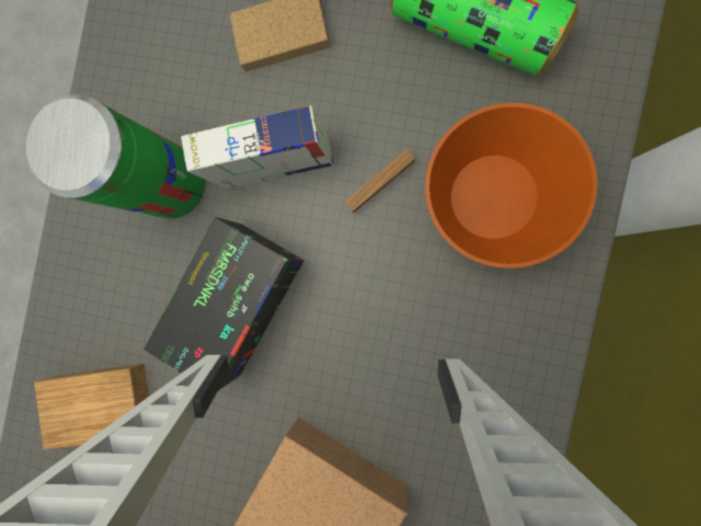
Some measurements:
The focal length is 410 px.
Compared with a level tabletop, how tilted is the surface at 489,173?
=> Approx. 0°.
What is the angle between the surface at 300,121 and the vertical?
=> Approx. 90°.
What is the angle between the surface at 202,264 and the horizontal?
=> Approx. 0°.
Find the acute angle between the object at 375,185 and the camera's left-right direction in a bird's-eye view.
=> Approx. 39°.
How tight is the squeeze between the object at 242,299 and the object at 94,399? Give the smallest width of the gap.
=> Approx. 1.6 in.
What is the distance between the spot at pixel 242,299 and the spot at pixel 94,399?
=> Approx. 7.0 in.
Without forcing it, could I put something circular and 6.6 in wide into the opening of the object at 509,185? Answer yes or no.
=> No.
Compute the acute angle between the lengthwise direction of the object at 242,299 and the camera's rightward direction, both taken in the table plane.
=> Approx. 60°.
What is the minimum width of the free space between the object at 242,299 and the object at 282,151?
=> Approx. 1.3 in.
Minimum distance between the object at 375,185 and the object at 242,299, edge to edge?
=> Approx. 2.3 in.
